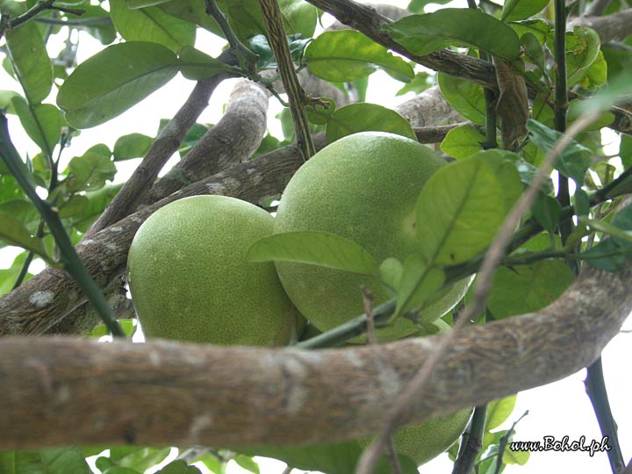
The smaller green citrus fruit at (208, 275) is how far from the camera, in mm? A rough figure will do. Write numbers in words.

seven hundred seventy-one millimetres

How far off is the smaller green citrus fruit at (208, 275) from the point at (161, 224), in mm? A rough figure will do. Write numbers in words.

sixty-one millimetres

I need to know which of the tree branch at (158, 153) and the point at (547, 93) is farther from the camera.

the tree branch at (158, 153)

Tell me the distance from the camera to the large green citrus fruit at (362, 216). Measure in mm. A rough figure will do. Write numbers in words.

seven hundred twenty-two millimetres

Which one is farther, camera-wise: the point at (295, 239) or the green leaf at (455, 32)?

the green leaf at (455, 32)

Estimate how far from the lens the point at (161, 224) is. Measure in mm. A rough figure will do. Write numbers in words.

eight hundred three millimetres

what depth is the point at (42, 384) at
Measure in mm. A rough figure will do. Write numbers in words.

four hundred sixty-five millimetres

